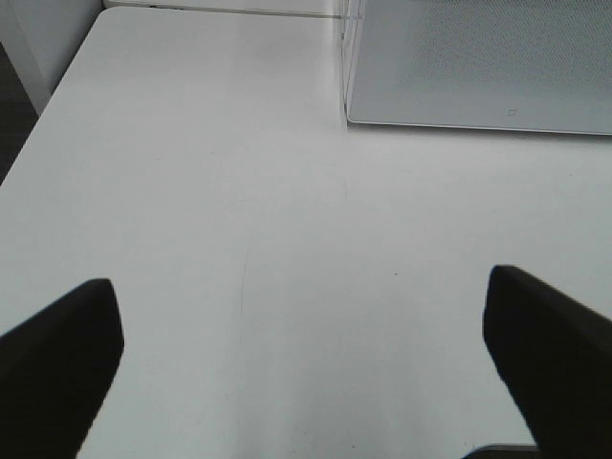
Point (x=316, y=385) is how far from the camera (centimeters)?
It's about 36.2 centimeters away.
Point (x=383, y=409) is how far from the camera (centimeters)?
It's about 35.4 centimeters away.
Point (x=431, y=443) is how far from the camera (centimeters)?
It's about 34.1 centimeters away.
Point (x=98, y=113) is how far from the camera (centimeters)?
It's about 54.8 centimeters away.
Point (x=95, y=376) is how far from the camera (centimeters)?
It's about 10.8 centimeters away.
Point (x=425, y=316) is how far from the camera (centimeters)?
It's about 40.2 centimeters away.
